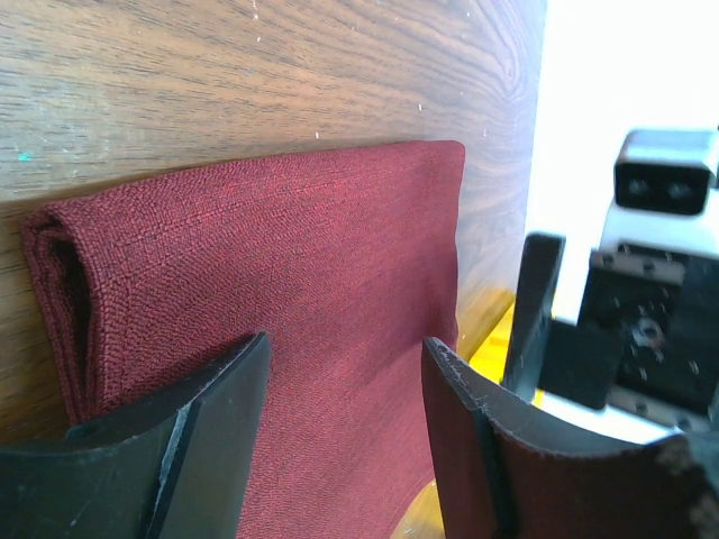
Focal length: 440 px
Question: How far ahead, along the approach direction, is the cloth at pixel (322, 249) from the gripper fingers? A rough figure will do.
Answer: 4 cm.

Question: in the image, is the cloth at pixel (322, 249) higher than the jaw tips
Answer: Yes.

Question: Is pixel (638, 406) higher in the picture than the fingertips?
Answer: No.

